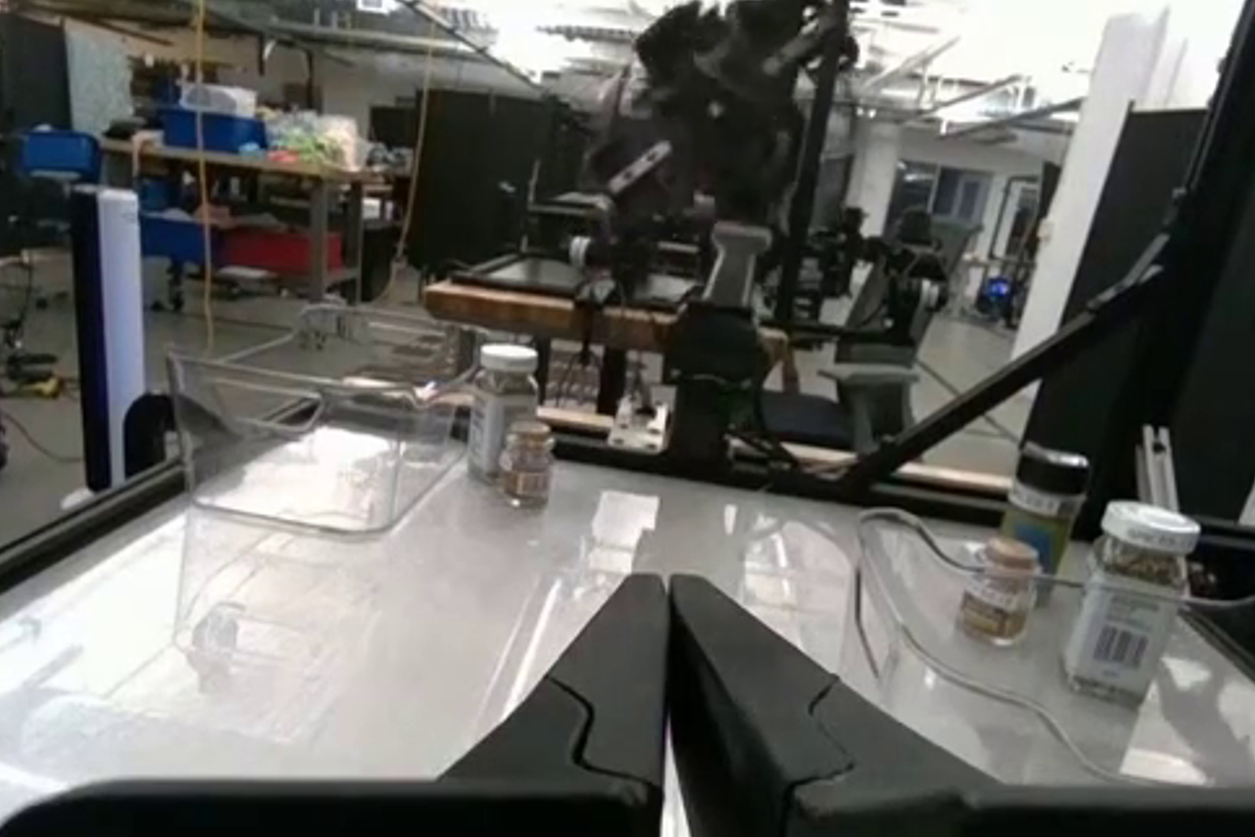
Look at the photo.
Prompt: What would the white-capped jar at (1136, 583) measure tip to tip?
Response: ~11.2 cm

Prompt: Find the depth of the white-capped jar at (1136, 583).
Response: ~46.2 cm

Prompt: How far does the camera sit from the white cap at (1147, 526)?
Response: ~45.8 cm

